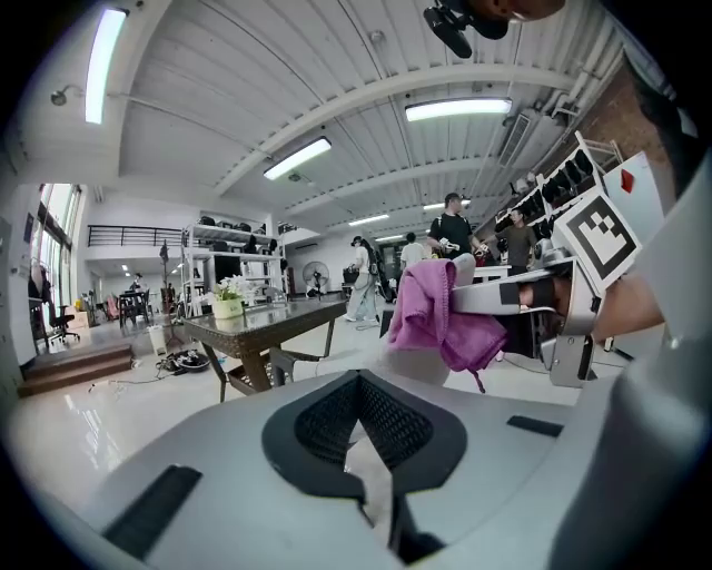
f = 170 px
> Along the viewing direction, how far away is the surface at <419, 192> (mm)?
about 3960 millimetres
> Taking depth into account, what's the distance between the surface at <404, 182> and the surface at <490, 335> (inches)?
about 167.9 inches
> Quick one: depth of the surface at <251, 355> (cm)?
about 43.8 centimetres
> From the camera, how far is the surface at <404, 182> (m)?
about 3.458 metres
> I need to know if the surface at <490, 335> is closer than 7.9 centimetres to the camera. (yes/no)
no
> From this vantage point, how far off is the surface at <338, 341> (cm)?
about 224.6 centimetres
